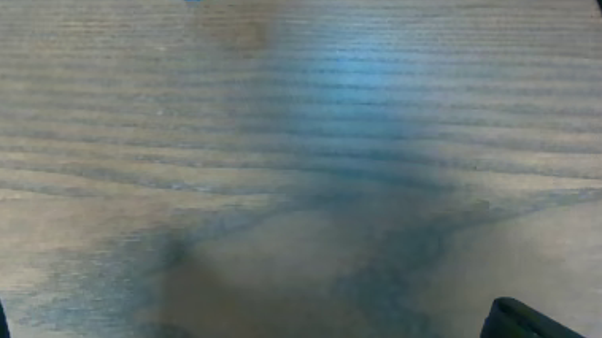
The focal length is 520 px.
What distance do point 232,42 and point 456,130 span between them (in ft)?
0.31

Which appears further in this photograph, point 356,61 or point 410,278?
point 356,61

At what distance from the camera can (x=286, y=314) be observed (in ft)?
0.56

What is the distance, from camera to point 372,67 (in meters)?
0.21

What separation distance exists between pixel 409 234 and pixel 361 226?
16 mm

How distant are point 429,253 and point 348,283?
0.03 metres

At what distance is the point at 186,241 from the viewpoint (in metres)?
0.18

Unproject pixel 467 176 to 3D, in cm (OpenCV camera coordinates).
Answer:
(5.9, 0.3, 19.4)

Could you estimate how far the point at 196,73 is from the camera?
204 millimetres

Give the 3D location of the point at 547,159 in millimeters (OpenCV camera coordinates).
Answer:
(89, -4, 199)

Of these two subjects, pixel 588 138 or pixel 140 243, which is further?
pixel 588 138

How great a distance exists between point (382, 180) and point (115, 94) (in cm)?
10.9

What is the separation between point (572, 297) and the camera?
0.18m

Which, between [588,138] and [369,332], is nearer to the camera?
[369,332]

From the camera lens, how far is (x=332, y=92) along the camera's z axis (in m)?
0.20

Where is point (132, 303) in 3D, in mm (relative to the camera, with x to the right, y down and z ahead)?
(-56, 45, 169)

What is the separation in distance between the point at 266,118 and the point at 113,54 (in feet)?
0.23

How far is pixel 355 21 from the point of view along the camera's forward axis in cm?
21.8

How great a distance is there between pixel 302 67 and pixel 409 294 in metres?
0.09

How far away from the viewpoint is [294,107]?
7.92 inches

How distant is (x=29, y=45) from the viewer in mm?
205
